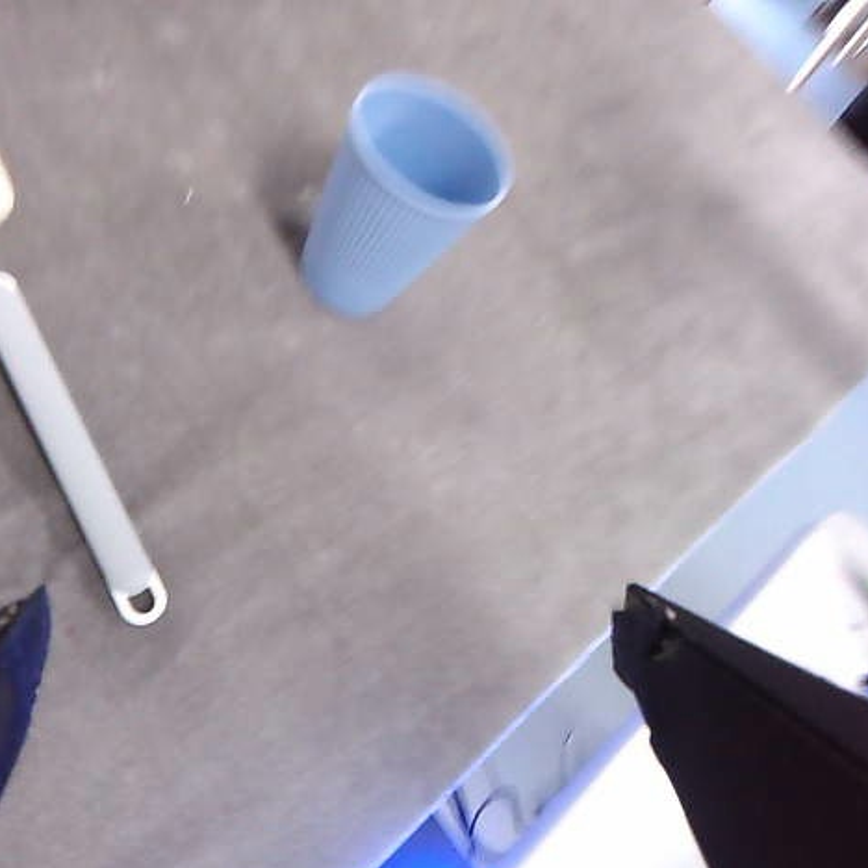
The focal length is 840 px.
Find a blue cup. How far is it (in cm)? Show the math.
Location: (420, 167)
Endpoints: (300, 263), (474, 106)
Span in pixels = sqrt((474 - 300)**2 + (263 - 106)**2) = 234 px
Actual span ~ 11.7 cm
Distance = focal length * actual span / span in pixels = 840 * 11.7 / 234 = 42.0 cm
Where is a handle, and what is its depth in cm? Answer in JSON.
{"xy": [130, 575], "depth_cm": 34.5}
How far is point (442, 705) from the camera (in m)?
0.382
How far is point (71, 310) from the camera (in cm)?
40.1
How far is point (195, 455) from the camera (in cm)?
39.0
